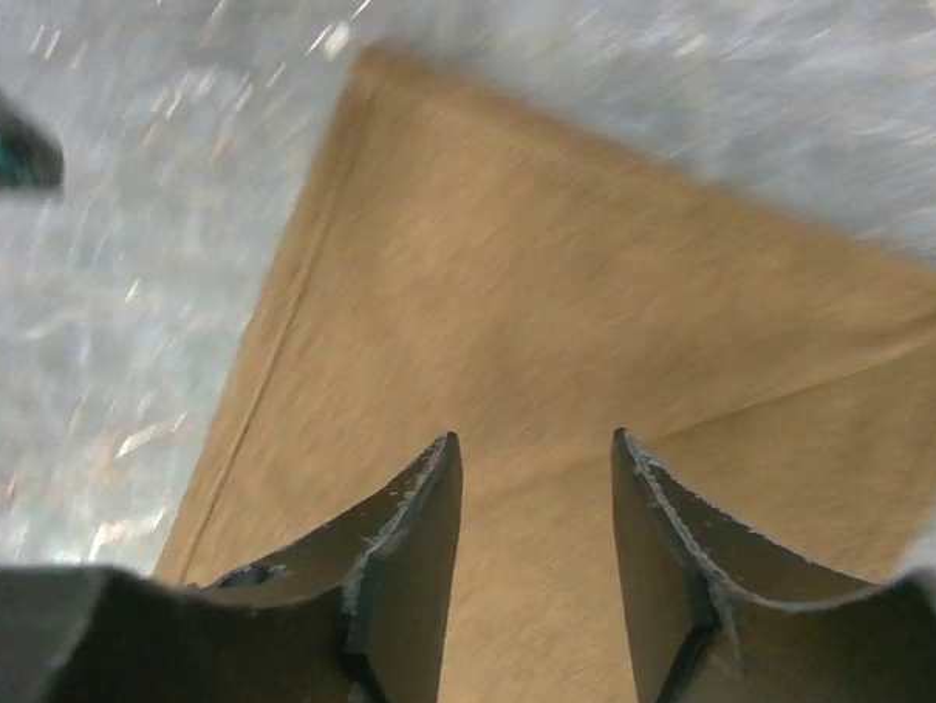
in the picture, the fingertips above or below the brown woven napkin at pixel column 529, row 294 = below
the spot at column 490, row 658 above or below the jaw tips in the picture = below
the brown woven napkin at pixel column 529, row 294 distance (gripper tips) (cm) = 9.8
